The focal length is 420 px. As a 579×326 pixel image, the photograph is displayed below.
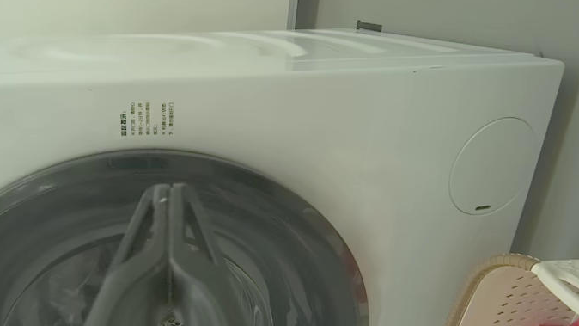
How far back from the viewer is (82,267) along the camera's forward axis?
0.388 meters

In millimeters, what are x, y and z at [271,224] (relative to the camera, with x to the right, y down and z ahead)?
(-18, 59, 411)

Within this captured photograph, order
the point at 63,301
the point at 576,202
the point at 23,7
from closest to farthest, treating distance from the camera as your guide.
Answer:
the point at 63,301 < the point at 576,202 < the point at 23,7

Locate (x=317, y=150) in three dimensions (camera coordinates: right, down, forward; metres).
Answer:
(0.025, -0.011, 0.420)

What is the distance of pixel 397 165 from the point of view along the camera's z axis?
0.456 meters

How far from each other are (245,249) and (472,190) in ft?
0.816

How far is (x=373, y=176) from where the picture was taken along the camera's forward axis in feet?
1.480

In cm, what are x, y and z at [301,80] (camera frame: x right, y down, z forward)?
(0.9, -7.3, 39.5)

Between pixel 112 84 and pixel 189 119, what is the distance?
0.072m

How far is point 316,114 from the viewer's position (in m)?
0.410

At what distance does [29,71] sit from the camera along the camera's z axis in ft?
1.126

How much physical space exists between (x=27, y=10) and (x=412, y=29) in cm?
70.8

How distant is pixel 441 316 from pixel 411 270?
0.089 metres

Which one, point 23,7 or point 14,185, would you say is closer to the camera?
point 14,185

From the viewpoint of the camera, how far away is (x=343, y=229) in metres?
0.458

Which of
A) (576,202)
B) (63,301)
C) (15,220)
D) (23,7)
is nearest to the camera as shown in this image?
(15,220)

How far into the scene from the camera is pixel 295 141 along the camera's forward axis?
410mm

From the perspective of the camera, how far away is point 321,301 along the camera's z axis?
0.453 meters

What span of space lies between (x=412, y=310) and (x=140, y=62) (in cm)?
41.5

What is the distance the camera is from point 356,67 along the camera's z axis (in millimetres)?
420

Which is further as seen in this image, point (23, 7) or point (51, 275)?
point (23, 7)

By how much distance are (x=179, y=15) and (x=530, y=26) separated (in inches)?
24.08

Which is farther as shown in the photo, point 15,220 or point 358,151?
point 358,151
